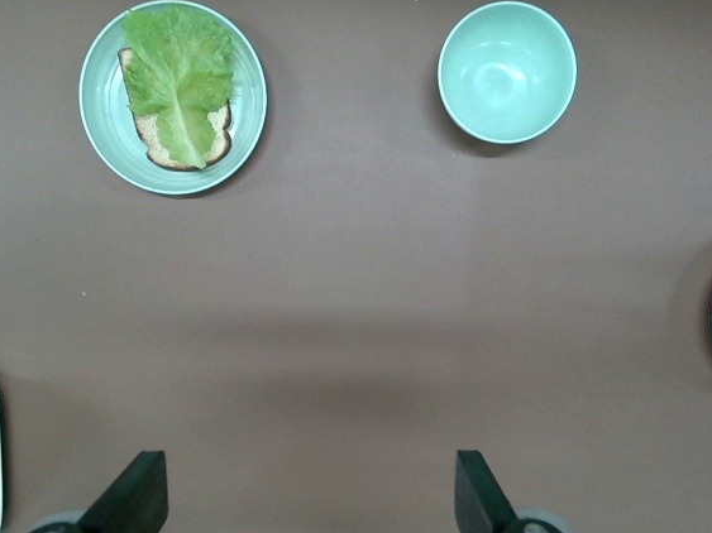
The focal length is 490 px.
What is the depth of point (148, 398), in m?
0.572
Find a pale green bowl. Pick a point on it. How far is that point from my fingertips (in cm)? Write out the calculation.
Where the fingertips would meet: at (312, 462), depth ≈ 16.4 cm
Pale green bowl: at (509, 66), depth ≈ 51.3 cm
Ahead = object depth − fingertip depth = 51.3 − 16.4 = 34.9 cm
Right of the fingertips ≈ 18.5 cm
Down from the fingertips ≈ -28.4 cm
Straight-line distance = √(ahead² + right² + down²) = √(34.9² + 18.5² + (-28.4)²) = 48.6 cm
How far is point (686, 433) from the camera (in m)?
0.561
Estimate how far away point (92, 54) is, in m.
0.509
